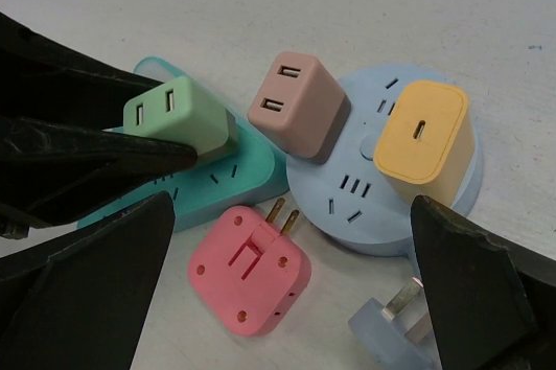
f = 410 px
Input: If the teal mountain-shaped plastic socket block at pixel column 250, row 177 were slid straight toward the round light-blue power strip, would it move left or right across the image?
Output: Right
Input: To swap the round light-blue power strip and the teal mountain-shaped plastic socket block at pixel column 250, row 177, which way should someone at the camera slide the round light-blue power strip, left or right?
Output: Left
